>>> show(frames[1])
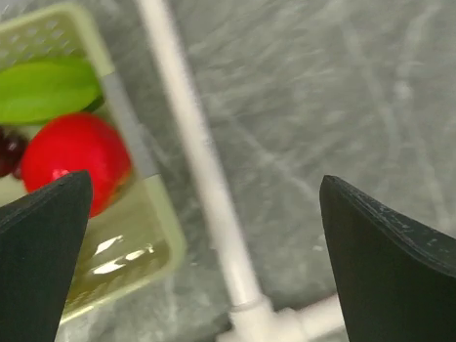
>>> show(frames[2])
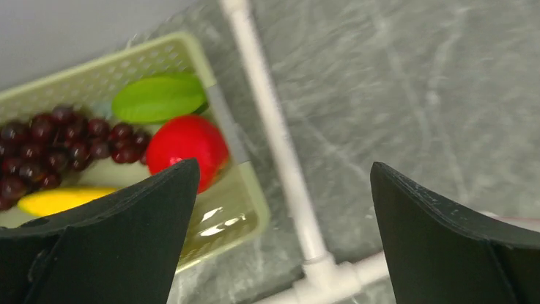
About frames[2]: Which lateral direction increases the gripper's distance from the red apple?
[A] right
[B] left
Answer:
A
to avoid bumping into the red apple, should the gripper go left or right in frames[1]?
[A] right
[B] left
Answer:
A
